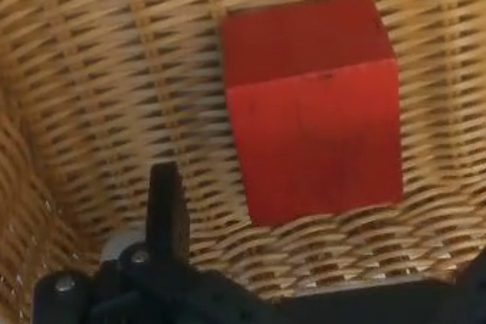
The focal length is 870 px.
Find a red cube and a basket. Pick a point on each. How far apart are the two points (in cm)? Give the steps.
Red cube: pixel (309, 66), depth ≈ 24.9 cm
Basket: pixel (13, 64), depth ≈ 29.7 cm
Offset across the image ≈ 9.7 cm
Depth offset = 29.7 - 24.9 = 4.8 cm
Straight-line distance = √(offset across the image² + depth offset²) = √(9.7² + 4.8²) = 10.8 cm
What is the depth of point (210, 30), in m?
0.295
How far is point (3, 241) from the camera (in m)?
0.305
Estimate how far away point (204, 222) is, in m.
0.341
